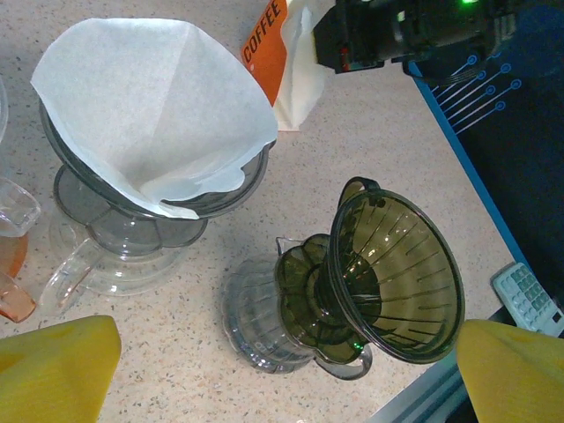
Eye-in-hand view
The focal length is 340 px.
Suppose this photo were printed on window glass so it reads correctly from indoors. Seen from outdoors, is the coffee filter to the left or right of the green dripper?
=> right
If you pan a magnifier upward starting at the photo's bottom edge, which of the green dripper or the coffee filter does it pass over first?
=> the green dripper
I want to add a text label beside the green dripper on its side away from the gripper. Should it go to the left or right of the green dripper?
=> right
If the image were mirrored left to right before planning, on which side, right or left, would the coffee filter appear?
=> right
